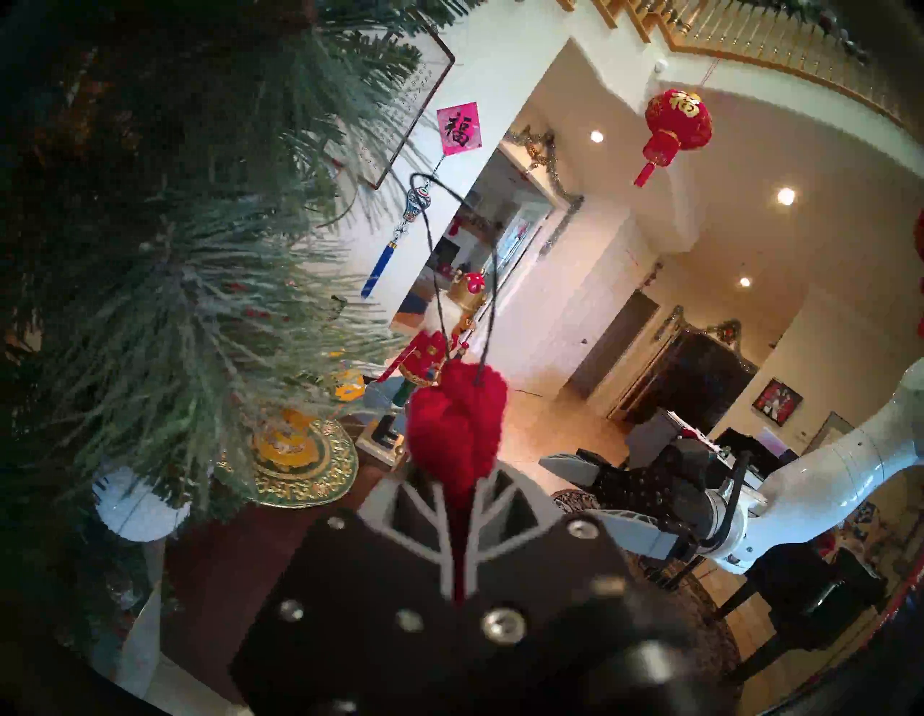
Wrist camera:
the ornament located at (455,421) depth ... 99mm.
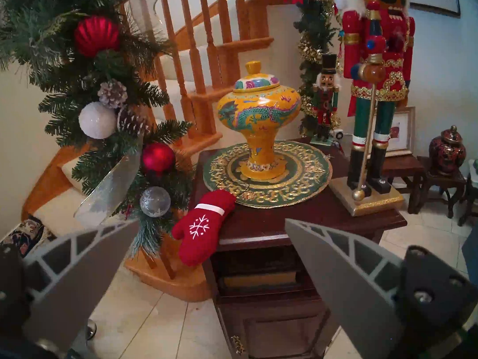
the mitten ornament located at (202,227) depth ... 298mm.
